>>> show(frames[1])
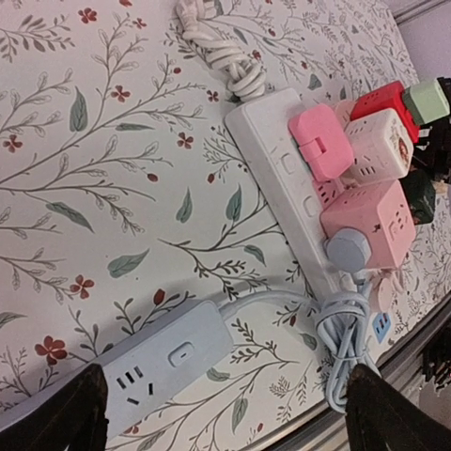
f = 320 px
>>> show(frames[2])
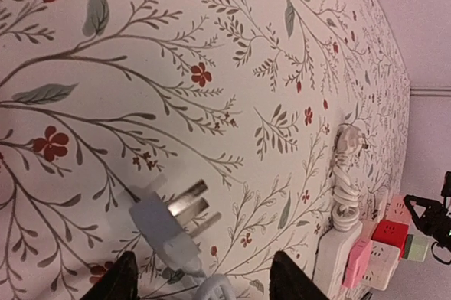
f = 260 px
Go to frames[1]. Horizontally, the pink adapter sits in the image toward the right.
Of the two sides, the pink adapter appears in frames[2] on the right.
